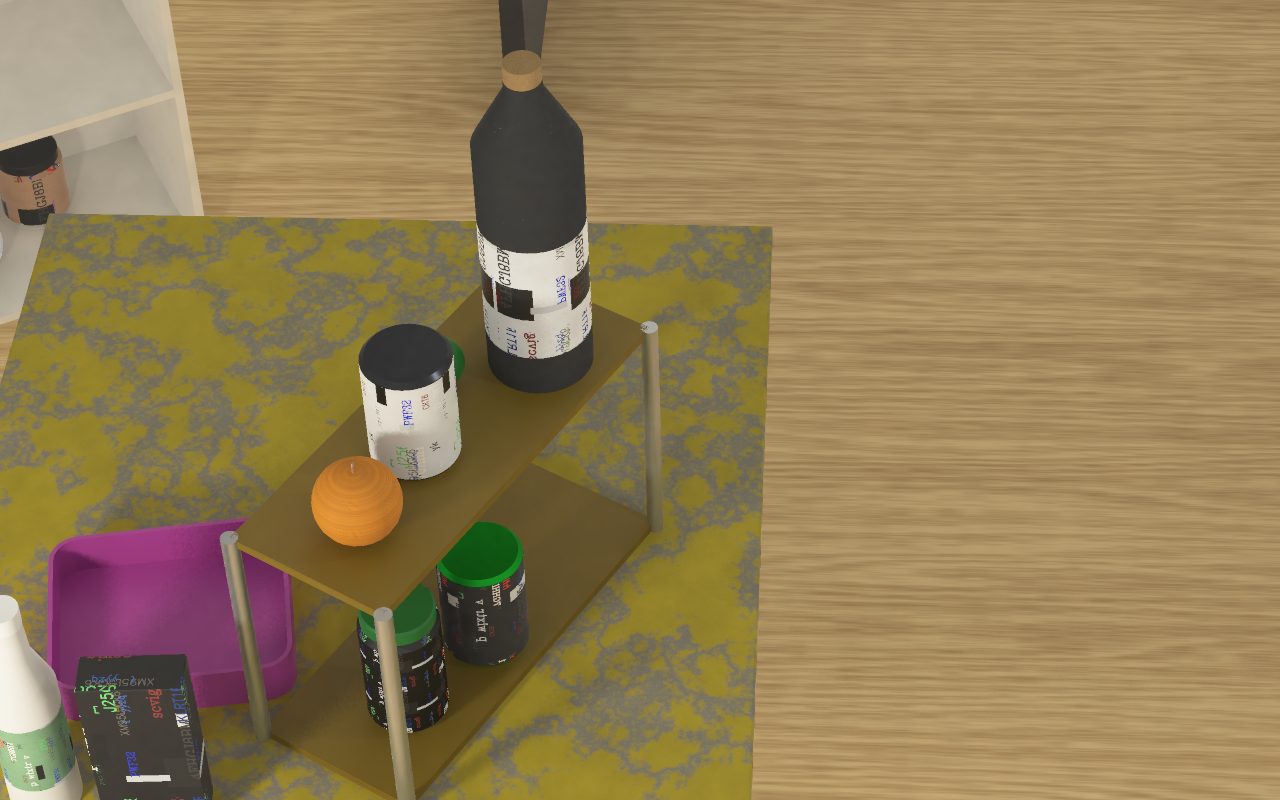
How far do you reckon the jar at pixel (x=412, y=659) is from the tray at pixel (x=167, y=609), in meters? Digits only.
0.29

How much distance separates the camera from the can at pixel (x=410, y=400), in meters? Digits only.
2.40

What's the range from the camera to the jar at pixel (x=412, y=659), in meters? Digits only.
2.52

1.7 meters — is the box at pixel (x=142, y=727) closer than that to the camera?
nope

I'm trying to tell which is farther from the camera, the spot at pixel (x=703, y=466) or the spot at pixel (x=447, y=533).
spot at pixel (x=703, y=466)

